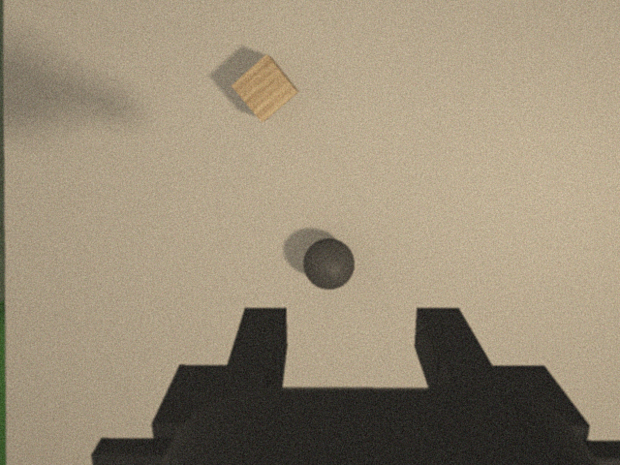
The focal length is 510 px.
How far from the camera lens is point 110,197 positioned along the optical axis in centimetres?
43.4

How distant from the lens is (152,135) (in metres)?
0.42

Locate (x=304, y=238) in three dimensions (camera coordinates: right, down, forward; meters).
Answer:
(-0.005, 0.005, 0.440)

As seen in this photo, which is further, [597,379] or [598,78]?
[597,379]

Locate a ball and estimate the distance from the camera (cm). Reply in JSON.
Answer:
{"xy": [328, 263], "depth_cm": 40.2}

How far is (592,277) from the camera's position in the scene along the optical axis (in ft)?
1.46

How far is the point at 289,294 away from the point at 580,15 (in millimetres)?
320

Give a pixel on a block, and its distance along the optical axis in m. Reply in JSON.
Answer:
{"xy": [264, 88], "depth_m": 0.372}

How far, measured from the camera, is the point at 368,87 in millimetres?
403

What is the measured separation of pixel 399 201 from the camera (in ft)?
1.41

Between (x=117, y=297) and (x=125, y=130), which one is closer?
(x=125, y=130)

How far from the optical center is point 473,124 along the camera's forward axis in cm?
40.9

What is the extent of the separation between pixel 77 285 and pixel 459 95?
367 millimetres

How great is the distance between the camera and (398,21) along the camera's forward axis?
389 mm

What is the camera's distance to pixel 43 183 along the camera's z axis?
0.43 meters

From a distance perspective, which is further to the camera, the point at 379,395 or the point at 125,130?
the point at 125,130

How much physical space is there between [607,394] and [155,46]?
1.651ft

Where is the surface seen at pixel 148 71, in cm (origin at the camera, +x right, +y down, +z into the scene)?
(-12.8, -12.8, 40.4)

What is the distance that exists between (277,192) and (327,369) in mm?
174
